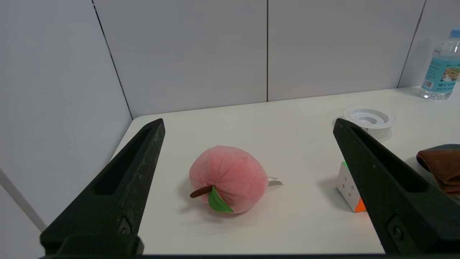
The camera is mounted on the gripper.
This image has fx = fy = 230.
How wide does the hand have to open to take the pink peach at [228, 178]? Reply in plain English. Looks like 110 millimetres.
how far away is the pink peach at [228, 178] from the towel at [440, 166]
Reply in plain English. About 323 millimetres.
